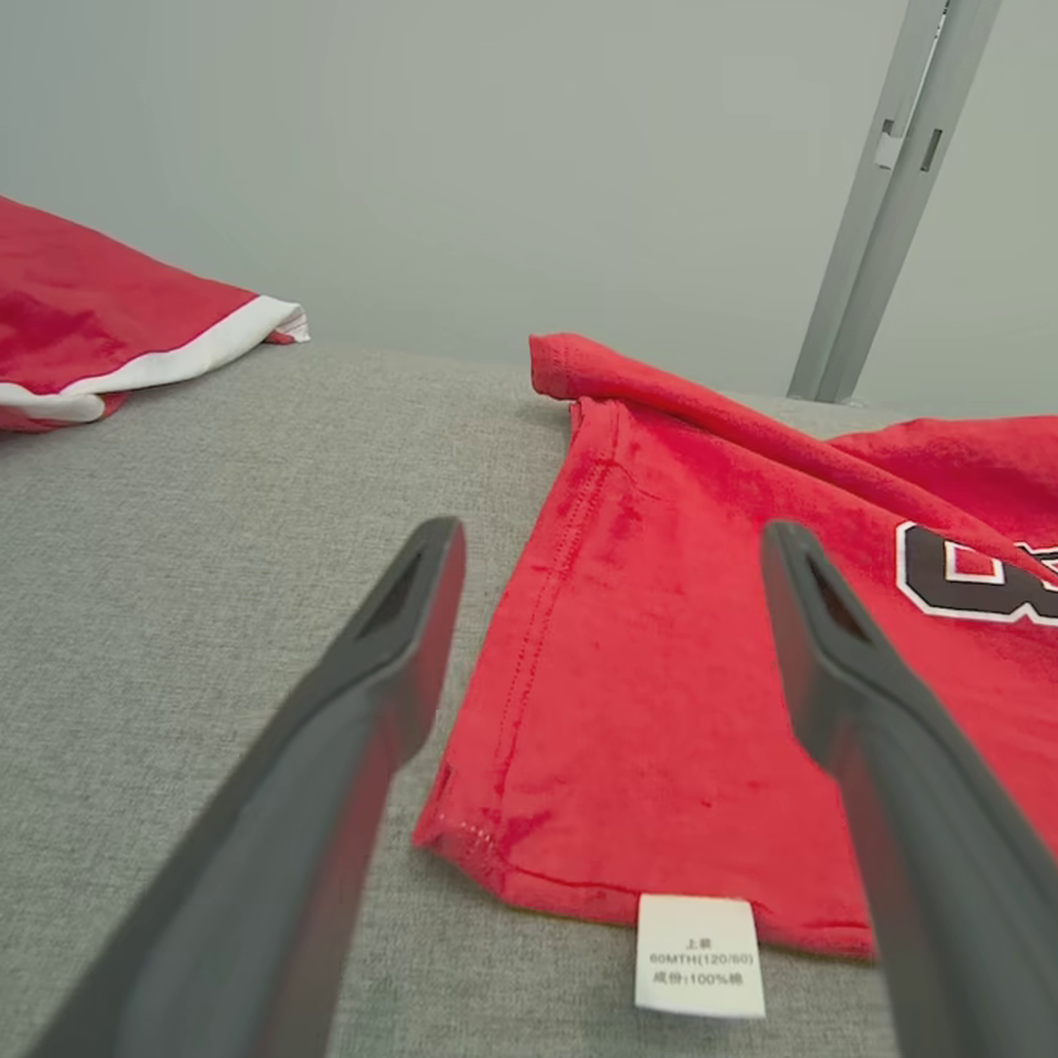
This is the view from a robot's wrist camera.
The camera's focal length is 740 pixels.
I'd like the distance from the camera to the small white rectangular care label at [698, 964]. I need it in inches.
6.1 inches.
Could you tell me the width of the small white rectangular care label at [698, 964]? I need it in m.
0.026 meters.
